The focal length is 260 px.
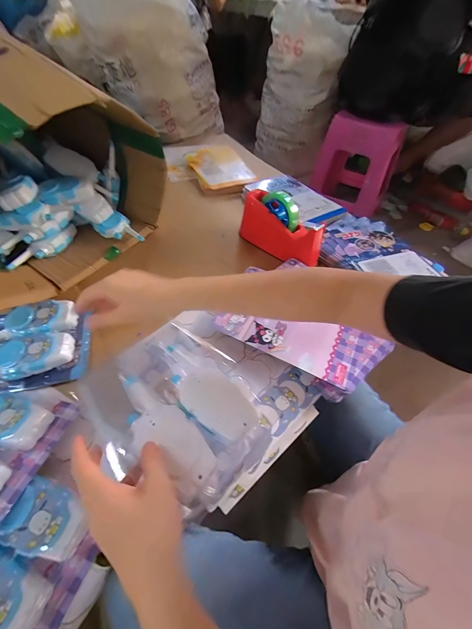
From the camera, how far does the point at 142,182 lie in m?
0.618

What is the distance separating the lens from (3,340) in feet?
1.502

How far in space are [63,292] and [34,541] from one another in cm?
39.5

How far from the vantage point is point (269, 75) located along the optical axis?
4.182 feet

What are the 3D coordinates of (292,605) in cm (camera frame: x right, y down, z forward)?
(6.5, 33.7, 30.3)

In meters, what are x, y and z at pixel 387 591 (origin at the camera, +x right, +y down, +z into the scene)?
(0.099, 0.180, 0.170)

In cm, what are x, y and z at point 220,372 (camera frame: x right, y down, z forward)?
(-2.0, 7.8, 35.1)

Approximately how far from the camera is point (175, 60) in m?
0.827

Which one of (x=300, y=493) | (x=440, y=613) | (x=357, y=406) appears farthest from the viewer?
(x=300, y=493)

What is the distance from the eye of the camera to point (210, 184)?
0.750 metres

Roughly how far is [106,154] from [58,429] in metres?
0.602

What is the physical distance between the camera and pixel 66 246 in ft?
1.964

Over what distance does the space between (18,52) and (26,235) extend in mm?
290

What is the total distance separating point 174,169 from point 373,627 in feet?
3.134

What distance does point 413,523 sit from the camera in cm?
18.4

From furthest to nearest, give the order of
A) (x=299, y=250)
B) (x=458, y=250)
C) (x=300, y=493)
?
(x=458, y=250) → (x=300, y=493) → (x=299, y=250)

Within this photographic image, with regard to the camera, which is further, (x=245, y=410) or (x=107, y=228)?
(x=107, y=228)

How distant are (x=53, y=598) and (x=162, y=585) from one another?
0.671 feet

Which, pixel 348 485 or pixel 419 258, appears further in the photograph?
pixel 419 258

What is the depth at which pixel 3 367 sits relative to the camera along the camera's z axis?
0.400m

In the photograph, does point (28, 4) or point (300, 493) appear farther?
point (28, 4)

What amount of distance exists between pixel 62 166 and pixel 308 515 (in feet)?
2.718

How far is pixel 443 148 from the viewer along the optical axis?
1145 mm
